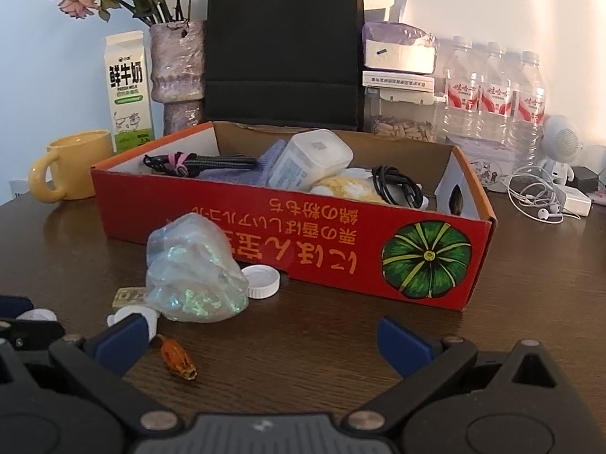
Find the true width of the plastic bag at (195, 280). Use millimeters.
56 millimeters

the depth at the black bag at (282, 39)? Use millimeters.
Somewhere near 479 millimeters.

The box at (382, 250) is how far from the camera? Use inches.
The box at (382, 250) sits about 8.6 inches away.

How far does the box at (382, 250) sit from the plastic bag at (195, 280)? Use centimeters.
roughly 11.8 centimeters

